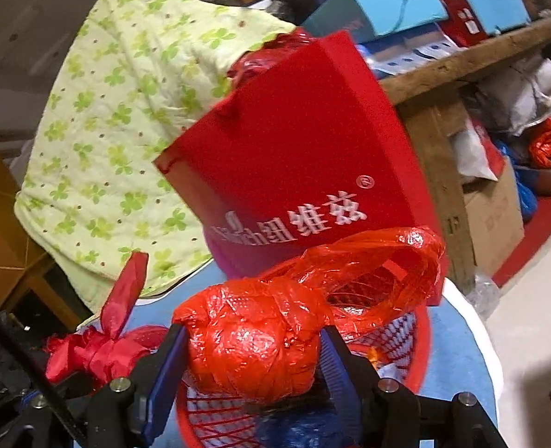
whats closer to the camera the point at (175, 100) or the point at (64, 377)
point at (64, 377)
What is the direct line distance between the point at (64, 377) and the point at (35, 255)? Use inches. Leave out the unit.
53.1
For this image, determine the depth of the point at (35, 255). Use inches. Leave out the unit.
40.0
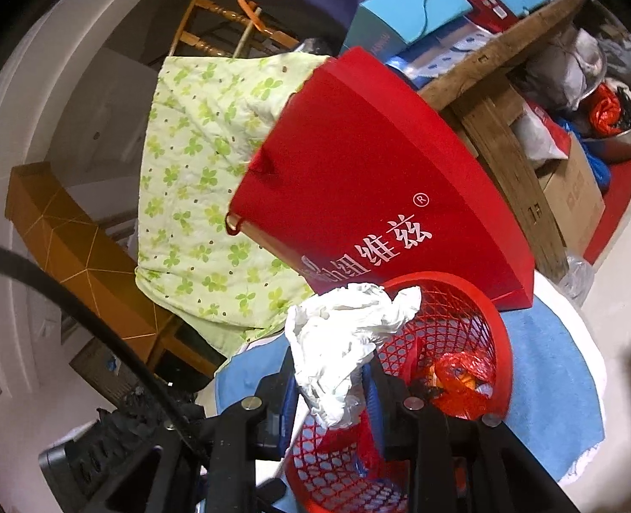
whats closer to the camera the point at (138, 339) or the point at (257, 87)
point at (257, 87)
What is the direct line distance between the point at (392, 426) and the point at (257, 87)? Use inches. Leave out the unit.
31.6
For this image, determine the depth of the point at (150, 249). Use inches. Leave out the unit.
49.7
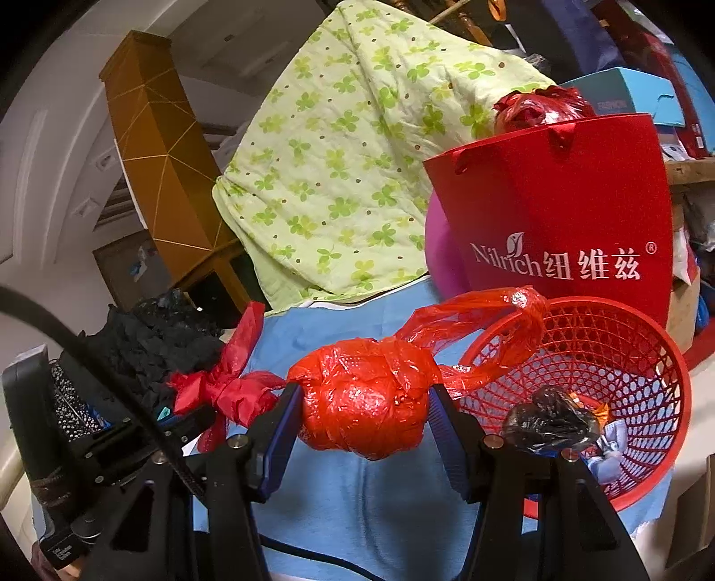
whats closer to the camera the point at (571, 239) or the point at (513, 455)
point at (513, 455)
What is the direct line distance between the point at (513, 455) and the point at (429, 111)? Use inches. Leave out the unit.
32.9
For this image, determine the depth of the point at (190, 227). Use inches. Leave out the unit.
42.7
